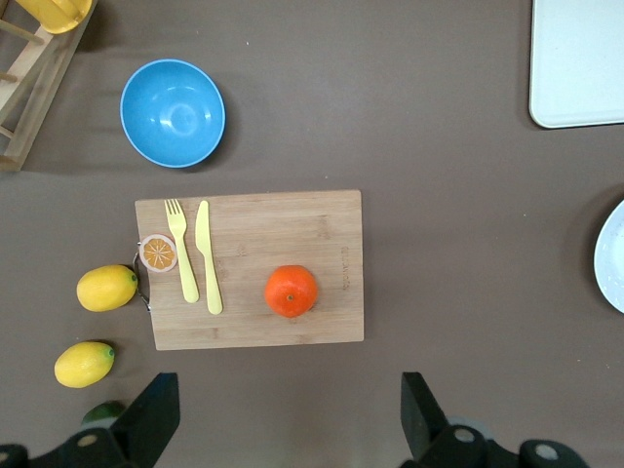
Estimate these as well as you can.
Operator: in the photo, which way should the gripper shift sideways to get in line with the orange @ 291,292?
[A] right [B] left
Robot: B
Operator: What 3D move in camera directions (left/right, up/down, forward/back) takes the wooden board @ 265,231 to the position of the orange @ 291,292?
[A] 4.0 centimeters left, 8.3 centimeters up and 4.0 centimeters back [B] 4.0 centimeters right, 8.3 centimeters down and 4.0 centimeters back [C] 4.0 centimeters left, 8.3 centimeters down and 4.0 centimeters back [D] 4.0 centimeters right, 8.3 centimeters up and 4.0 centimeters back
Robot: B
